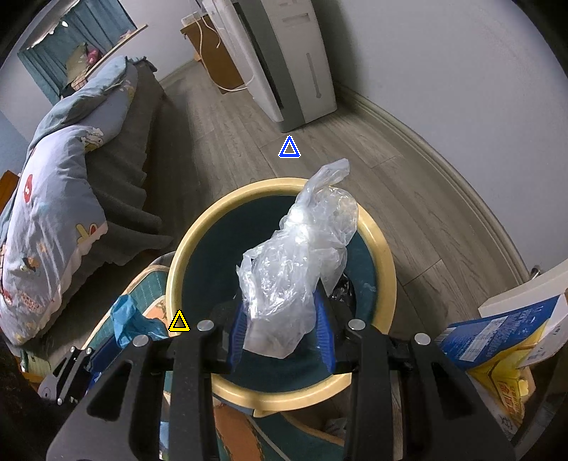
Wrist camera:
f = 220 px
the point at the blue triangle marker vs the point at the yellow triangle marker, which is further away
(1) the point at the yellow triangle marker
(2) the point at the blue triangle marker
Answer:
(2)
